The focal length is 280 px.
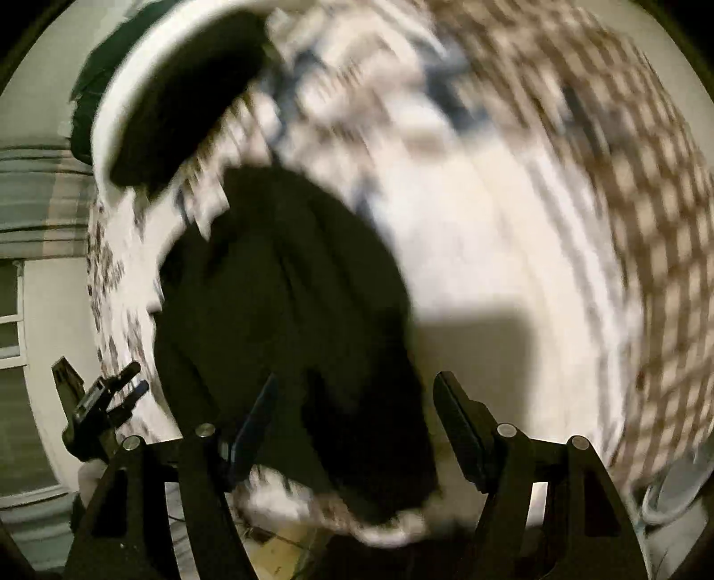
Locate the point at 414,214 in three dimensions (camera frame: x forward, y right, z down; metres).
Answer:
(0.181, 0.043, -0.060)

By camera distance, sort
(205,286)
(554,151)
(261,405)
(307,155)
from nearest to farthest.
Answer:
(261,405) < (554,151) < (307,155) < (205,286)

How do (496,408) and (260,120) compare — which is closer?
(496,408)

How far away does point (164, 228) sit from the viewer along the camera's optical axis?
35.4 cm

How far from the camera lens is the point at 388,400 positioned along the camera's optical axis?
204 millimetres

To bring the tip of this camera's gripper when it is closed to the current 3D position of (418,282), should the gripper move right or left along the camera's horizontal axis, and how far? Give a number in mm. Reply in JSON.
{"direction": "right", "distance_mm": 44}

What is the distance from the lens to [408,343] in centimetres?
19.2

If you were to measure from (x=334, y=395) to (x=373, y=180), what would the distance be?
7.04 inches

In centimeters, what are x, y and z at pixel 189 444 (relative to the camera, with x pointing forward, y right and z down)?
(6.1, -4.8, 4.2)

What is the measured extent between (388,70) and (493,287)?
0.638ft

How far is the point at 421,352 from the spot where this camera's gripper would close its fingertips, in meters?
0.076

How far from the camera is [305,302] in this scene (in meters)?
0.226

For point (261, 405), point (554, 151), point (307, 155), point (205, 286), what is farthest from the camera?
point (205, 286)

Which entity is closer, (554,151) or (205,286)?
(554,151)

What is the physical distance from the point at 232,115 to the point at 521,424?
427 millimetres

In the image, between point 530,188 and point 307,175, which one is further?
point 307,175

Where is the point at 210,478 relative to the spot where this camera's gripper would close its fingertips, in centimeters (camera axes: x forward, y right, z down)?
(-7.8, -3.7, 0.9)

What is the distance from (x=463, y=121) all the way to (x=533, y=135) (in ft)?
0.172

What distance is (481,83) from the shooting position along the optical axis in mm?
139

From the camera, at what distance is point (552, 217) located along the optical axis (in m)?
0.131

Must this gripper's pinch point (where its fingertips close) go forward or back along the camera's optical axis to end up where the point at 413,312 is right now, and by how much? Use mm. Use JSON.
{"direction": "forward", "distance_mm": 59}

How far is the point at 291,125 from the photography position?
21.6cm

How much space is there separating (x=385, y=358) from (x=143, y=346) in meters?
0.559

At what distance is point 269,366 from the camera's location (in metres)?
0.250

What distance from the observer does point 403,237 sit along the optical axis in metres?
0.187

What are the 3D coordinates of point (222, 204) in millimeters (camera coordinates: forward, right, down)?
(269, -148, -108)

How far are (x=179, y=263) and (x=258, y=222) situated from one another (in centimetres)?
17.2
